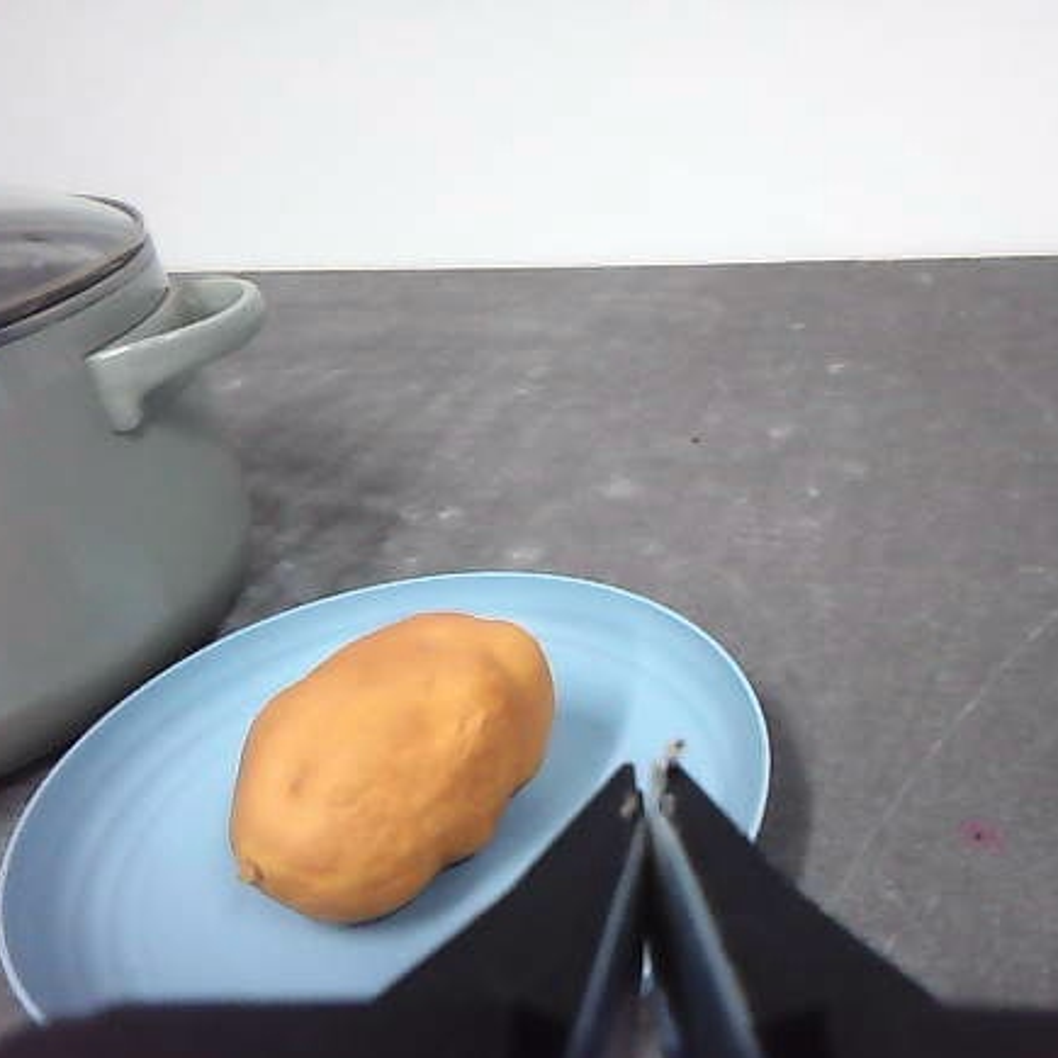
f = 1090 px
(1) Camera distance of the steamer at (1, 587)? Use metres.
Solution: approx. 0.305 metres
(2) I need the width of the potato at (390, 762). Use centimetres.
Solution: approx. 6.2 centimetres
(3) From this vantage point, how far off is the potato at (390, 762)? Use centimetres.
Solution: approx. 26.3 centimetres
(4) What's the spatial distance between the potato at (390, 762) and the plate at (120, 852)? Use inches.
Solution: approx. 3.8 inches
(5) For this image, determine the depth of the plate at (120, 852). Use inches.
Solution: approx. 11.9 inches
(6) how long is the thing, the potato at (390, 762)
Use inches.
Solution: approx. 3.7 inches
